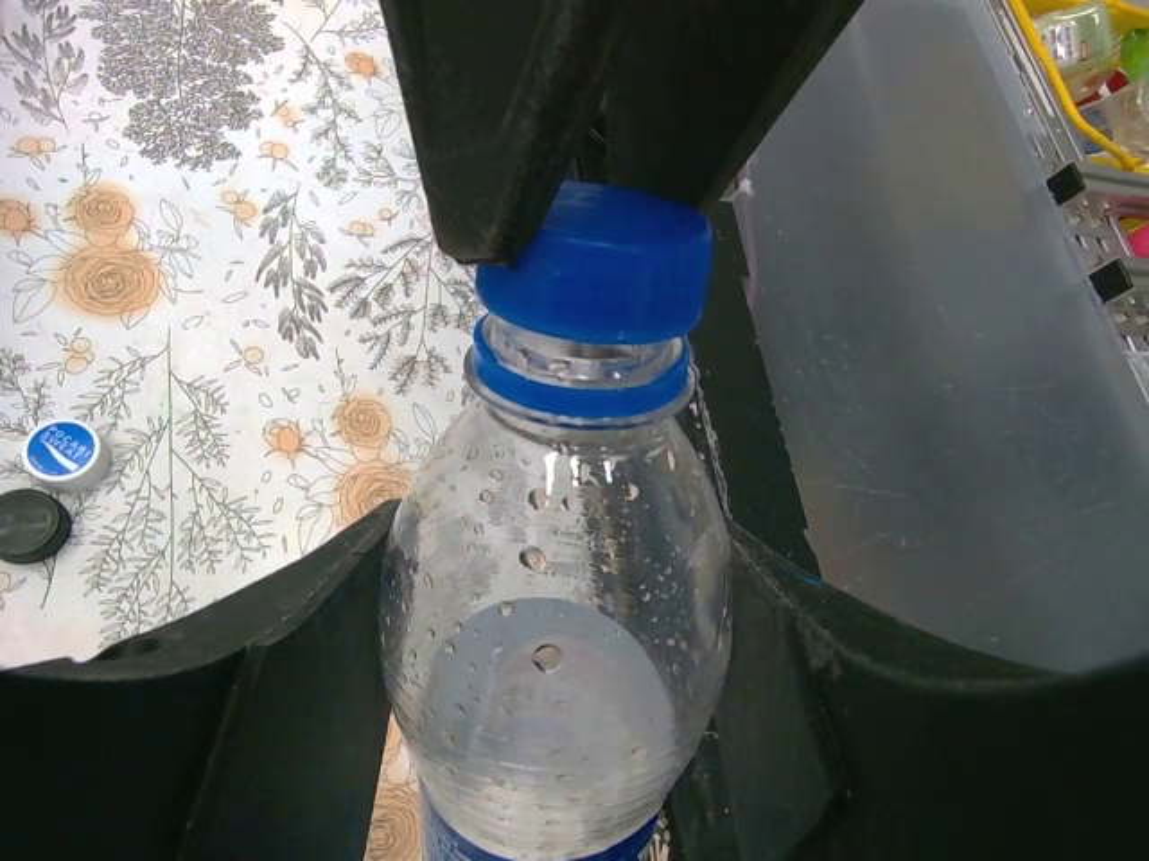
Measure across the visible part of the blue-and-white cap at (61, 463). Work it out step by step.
Real span ≈ 2.9 cm
Endpoints: (50, 486), (82, 424)
Span in the image = √((82 − 50)² + (486 − 424)²) = 70 px
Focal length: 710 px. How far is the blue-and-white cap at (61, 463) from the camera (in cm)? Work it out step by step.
Depth = focal length × real span / span in the image = 710 × 2.9 / 70 = 29.4 cm
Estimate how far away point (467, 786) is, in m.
0.109
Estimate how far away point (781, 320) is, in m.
0.486
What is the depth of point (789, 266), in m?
0.508
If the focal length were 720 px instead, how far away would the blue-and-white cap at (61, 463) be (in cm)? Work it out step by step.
Depth = focal length × real span / span in the image = 720 × 2.9 / 70 = 29.8 cm
